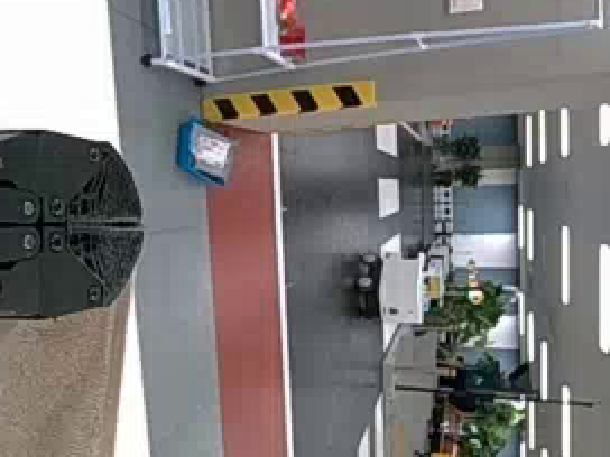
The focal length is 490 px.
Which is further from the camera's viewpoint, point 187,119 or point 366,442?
point 366,442

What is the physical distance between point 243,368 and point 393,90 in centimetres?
158.8

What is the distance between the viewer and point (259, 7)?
2084 millimetres

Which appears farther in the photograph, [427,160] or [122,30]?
[427,160]

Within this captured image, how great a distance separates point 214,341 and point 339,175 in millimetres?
2685

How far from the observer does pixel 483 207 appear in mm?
9910

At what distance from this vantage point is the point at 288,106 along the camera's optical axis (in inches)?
82.85

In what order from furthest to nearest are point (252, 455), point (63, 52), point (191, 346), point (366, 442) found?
point (366, 442) → point (252, 455) → point (191, 346) → point (63, 52)

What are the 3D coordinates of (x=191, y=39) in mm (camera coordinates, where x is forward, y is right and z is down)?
(2002, -469, -787)

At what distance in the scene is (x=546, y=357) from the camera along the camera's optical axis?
28.898 feet

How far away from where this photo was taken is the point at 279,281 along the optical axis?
3.079 metres

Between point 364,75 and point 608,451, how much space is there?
571.1 cm

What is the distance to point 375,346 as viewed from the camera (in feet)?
20.290

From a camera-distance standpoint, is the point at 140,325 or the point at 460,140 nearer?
the point at 140,325

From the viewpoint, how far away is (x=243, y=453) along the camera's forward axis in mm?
2548

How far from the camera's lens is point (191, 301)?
210.0cm

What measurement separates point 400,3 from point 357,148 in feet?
11.489

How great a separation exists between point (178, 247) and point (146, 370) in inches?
19.65

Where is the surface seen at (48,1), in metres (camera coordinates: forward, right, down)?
(0.431, -0.231, -0.205)

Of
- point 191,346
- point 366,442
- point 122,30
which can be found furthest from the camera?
point 366,442

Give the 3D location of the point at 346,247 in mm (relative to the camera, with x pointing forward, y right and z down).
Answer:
(4851, 414, 188)

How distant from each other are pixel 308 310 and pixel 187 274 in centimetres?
168.7

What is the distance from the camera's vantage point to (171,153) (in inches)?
77.69
